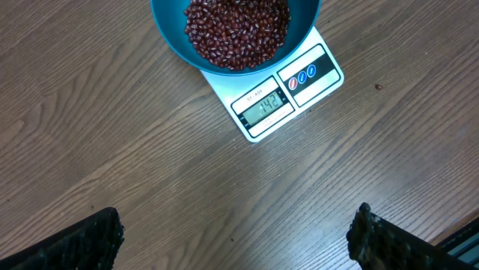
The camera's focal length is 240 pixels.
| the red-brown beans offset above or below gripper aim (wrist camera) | 5.7 cm up |
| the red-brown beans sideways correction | 0.5 cm to the left |
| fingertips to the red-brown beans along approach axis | 23.2 cm |
